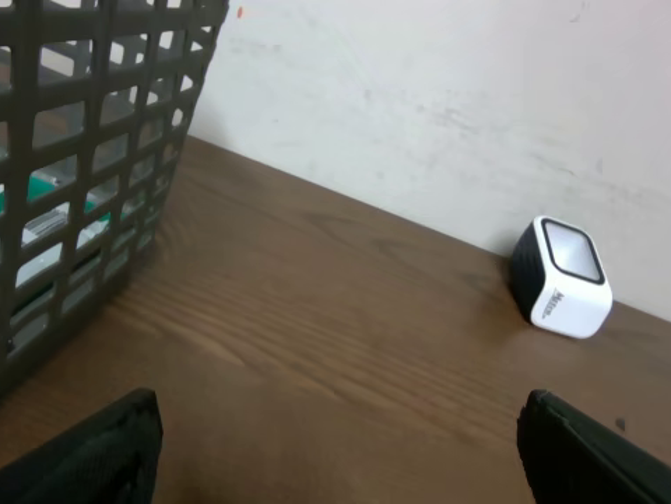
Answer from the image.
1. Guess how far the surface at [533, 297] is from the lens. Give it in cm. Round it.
50 cm.
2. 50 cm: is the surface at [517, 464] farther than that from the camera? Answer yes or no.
No.
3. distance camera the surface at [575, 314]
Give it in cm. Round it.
49 cm.
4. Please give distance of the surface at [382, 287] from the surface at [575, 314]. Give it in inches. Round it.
9 in.
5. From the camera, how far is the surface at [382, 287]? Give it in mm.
461 mm.
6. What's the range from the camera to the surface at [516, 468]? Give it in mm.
326 mm.
